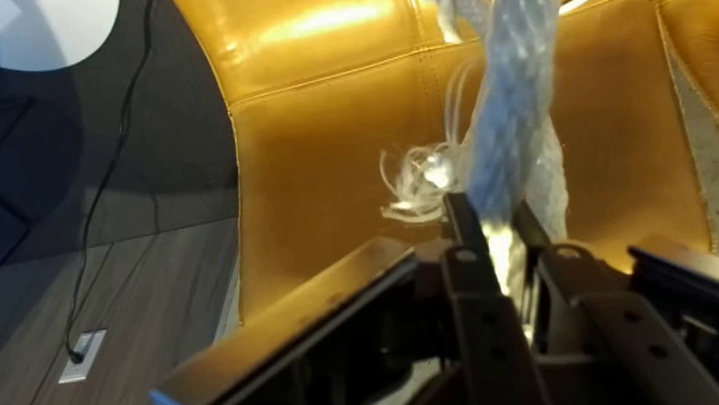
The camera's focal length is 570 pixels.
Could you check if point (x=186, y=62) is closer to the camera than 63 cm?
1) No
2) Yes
1
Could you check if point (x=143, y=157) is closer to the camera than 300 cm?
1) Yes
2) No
1
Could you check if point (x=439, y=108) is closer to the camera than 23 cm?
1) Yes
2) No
2
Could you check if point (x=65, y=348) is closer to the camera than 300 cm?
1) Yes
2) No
1
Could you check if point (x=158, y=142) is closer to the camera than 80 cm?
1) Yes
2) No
2
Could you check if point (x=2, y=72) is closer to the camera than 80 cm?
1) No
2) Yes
1
